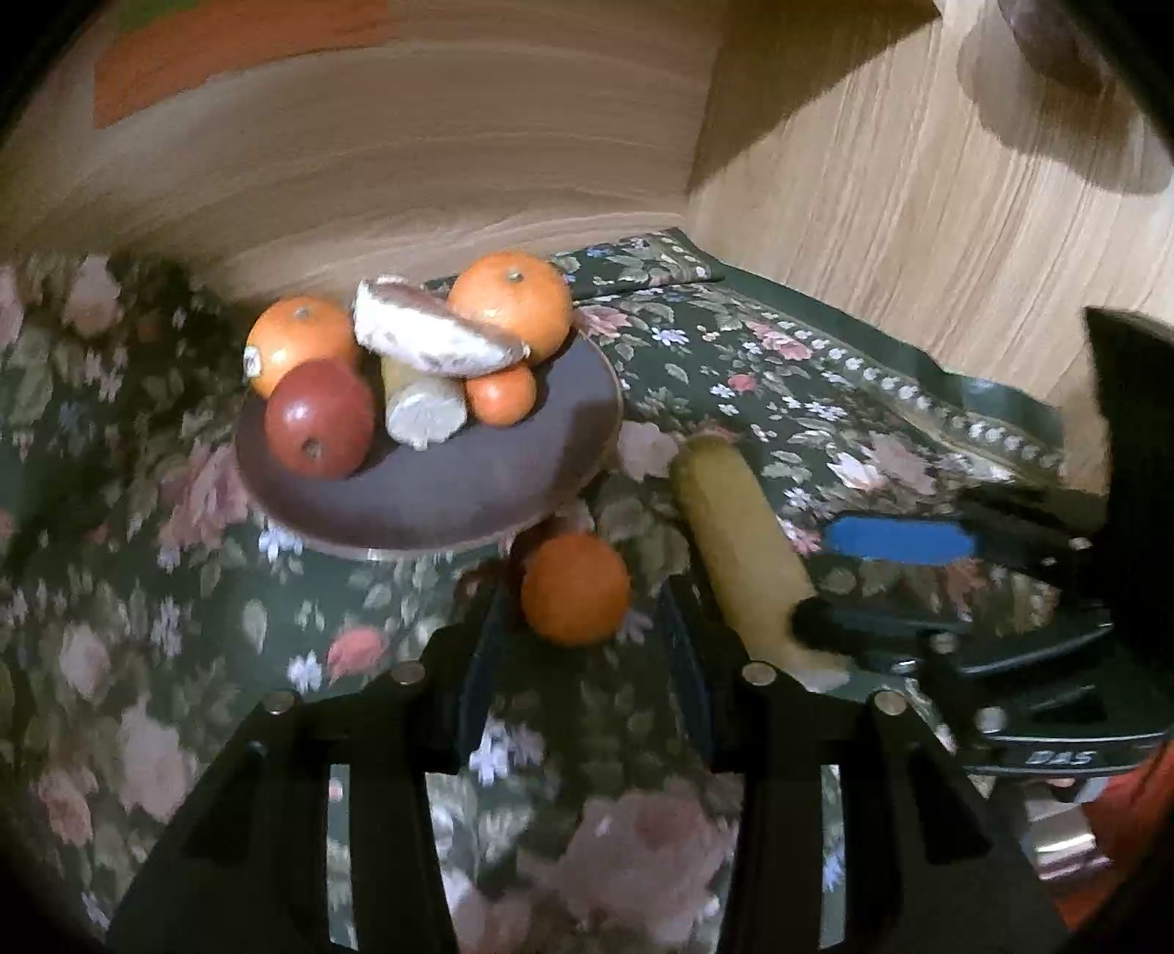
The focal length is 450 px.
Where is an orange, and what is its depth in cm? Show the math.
Pixel: (577, 588)
Endpoints: (575, 533), (575, 646)
Apparent span = 646 - 533 = 113 px
Actual span ≈ 3.5 cm
Distance from the camera = focal length * actual span / apparent span = 450 * 3.5 / 113 = 13.9 cm
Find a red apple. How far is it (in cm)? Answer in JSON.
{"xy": [320, 412], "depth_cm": 14.9}
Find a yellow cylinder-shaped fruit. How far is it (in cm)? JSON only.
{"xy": [760, 581], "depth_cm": 13.4}
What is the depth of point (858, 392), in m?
0.288
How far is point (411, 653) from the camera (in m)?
0.138
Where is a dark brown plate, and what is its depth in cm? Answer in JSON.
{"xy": [467, 492], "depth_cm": 18.5}
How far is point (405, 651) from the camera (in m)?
0.139
